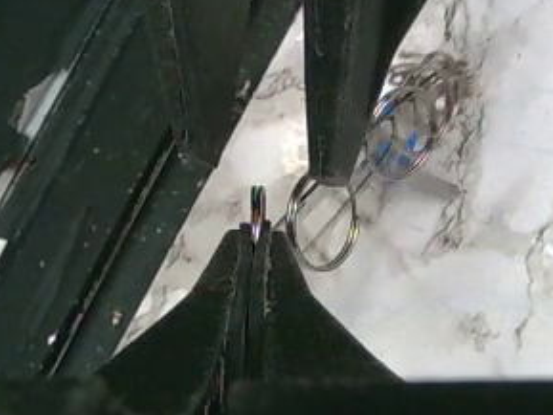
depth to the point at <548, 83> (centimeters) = 33
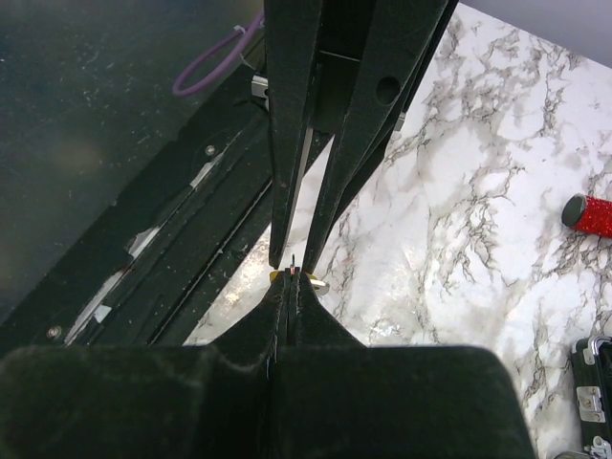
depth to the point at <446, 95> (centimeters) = 50
